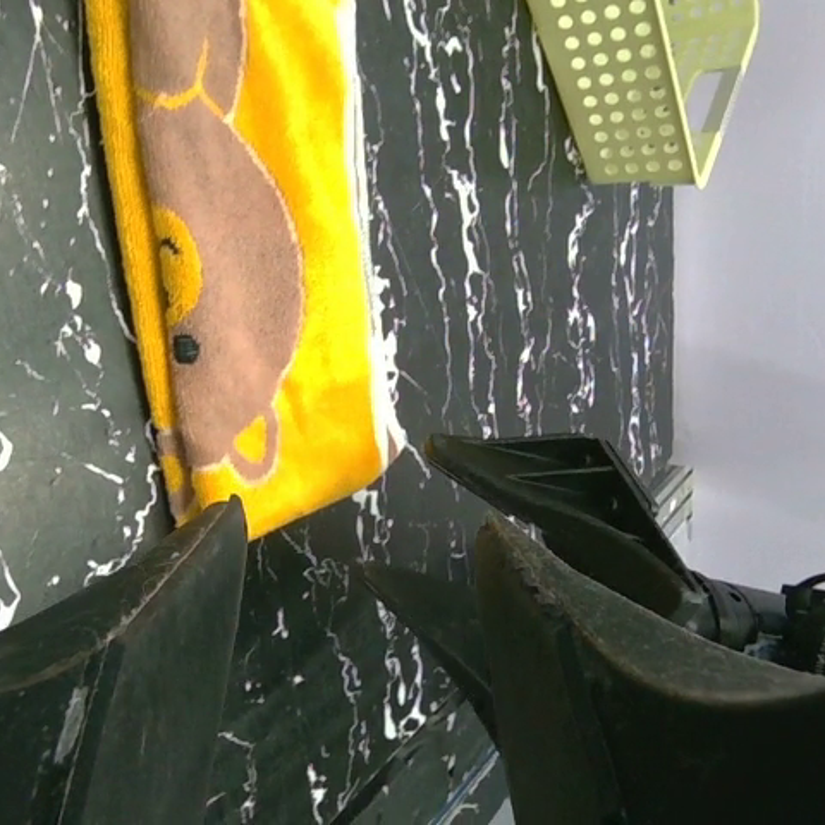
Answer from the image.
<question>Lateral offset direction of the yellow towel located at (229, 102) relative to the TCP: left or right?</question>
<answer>Should be left.</answer>
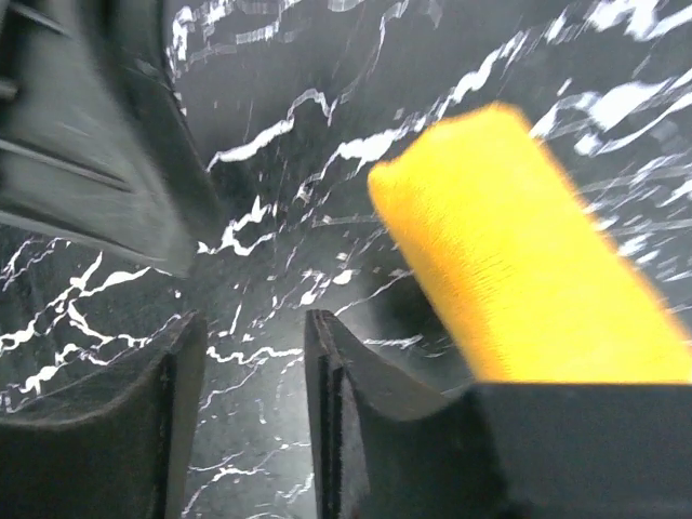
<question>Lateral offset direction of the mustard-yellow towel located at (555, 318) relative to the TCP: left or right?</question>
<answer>Should be right.</answer>
